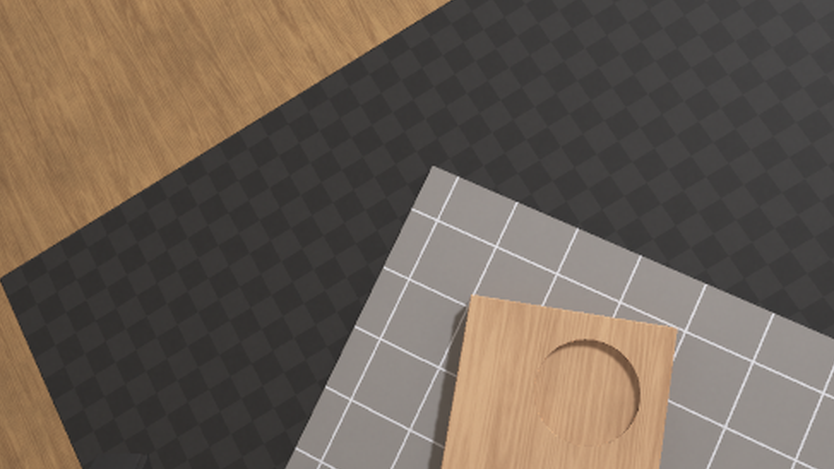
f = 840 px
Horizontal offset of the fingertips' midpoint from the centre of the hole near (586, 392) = 2.0 cm
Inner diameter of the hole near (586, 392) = 4.8 cm
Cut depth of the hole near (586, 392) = 0.3 cm
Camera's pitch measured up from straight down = 15°
